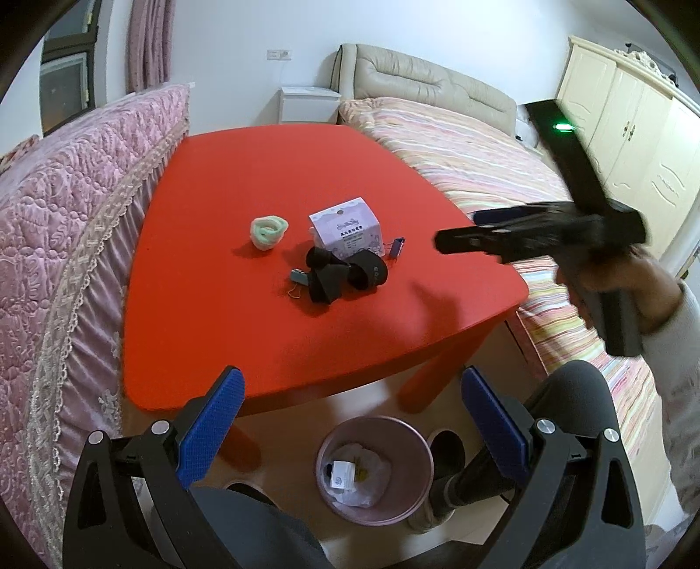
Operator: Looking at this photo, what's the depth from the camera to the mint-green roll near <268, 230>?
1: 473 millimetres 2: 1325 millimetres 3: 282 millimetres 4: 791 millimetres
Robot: 3
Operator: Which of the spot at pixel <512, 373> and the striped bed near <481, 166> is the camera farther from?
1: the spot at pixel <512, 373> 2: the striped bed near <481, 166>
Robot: 2
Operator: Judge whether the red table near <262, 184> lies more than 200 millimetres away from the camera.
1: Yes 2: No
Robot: 1
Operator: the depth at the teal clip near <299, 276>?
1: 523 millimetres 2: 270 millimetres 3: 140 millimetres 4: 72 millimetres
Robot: 2
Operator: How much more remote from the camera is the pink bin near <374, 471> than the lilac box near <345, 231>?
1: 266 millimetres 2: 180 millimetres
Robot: 1
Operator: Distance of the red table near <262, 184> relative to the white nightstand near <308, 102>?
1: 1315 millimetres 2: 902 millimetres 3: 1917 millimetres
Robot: 1
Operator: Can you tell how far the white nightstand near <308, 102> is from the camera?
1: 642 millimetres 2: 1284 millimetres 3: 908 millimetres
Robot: 2
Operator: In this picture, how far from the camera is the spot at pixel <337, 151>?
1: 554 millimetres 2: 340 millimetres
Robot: 1
